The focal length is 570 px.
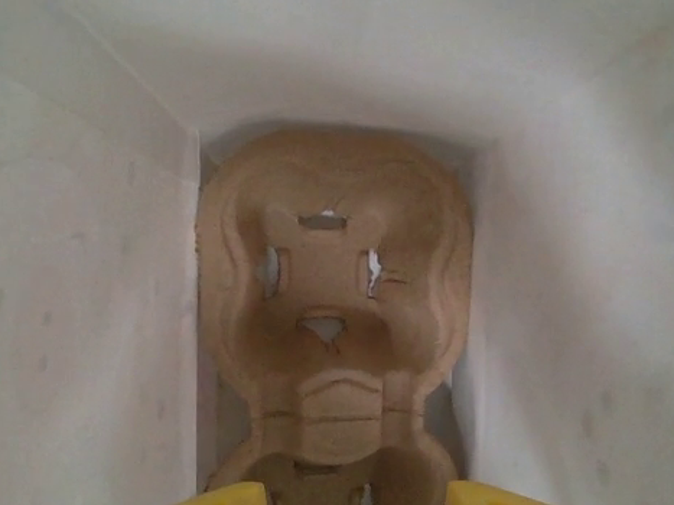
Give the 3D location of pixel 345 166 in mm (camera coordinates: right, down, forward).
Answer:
(4, -34, 228)

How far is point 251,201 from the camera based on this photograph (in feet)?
0.76

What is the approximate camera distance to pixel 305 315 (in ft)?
0.82

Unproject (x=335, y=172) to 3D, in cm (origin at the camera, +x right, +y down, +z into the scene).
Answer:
(0.0, -3.1, 22.8)

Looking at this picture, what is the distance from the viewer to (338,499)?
250mm

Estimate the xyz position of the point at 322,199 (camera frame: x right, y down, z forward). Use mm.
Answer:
(-6, -22, 239)

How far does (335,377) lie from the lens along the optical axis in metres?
0.22

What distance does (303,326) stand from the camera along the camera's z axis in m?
0.25

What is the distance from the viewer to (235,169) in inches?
8.67

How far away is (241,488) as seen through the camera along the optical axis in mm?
85

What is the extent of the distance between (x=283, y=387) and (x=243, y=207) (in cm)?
7.2

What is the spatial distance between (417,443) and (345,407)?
0.110ft

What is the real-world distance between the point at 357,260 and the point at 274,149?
6.3 cm

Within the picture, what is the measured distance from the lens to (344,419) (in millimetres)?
219

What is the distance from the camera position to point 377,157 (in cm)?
22.7
